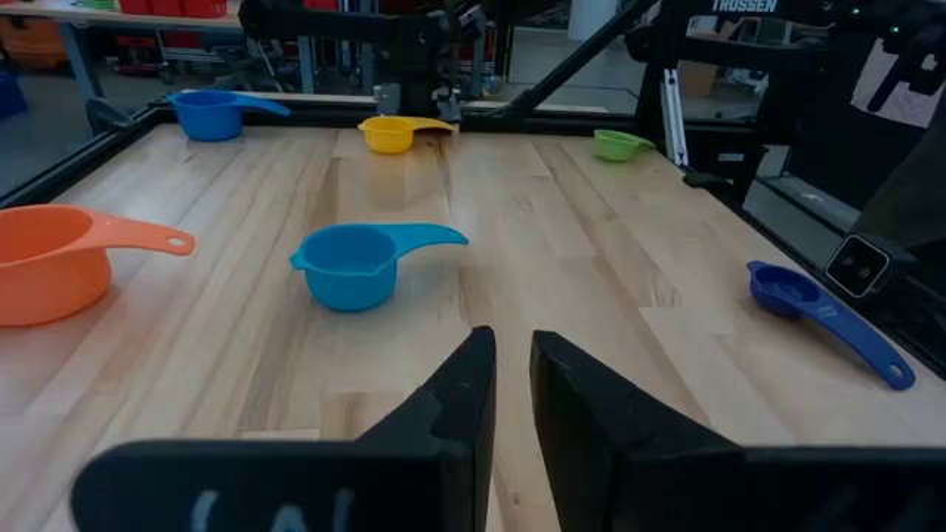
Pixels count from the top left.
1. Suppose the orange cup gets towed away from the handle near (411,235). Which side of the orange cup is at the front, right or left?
left
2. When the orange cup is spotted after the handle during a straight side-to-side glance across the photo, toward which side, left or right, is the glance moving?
left
